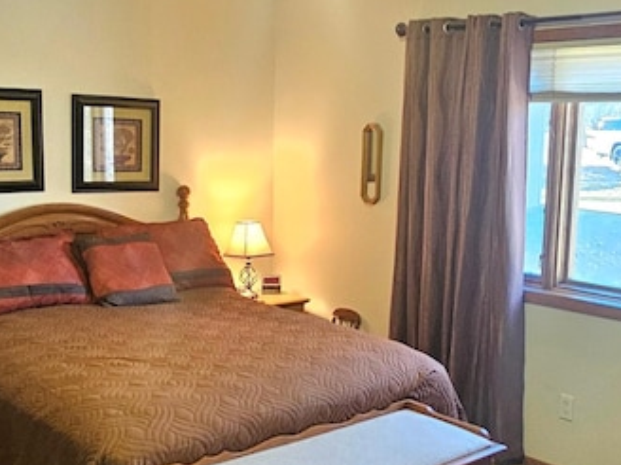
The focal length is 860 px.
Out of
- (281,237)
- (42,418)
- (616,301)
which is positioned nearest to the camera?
(42,418)

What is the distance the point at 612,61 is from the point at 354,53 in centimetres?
147

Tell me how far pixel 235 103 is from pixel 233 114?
6 centimetres

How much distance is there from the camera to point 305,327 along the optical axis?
346 centimetres

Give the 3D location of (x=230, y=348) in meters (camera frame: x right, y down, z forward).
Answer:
(-0.29, 0.43, 3.13)

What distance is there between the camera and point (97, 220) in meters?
4.31

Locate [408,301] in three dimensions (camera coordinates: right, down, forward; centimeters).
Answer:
(47, 33, 410)

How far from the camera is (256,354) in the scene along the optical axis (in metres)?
3.07

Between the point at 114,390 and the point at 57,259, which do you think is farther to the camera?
the point at 57,259

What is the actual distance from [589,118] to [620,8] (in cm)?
47

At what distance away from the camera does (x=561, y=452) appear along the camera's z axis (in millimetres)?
3688

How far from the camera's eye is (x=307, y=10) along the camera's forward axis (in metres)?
4.74

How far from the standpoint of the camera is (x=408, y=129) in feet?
13.3

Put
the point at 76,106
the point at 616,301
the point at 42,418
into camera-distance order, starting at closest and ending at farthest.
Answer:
the point at 42,418 < the point at 616,301 < the point at 76,106

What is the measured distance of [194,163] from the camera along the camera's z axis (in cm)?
469

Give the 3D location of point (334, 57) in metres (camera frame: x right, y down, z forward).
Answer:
(0.13, -0.94, 4.60)

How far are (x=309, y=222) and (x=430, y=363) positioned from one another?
1.85 meters

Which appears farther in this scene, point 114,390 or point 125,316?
point 125,316

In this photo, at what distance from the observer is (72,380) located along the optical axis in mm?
2729

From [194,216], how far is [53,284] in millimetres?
1147

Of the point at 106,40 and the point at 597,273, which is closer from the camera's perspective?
the point at 597,273

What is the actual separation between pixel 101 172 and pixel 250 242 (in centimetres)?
86

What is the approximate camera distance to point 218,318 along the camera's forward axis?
11.8ft
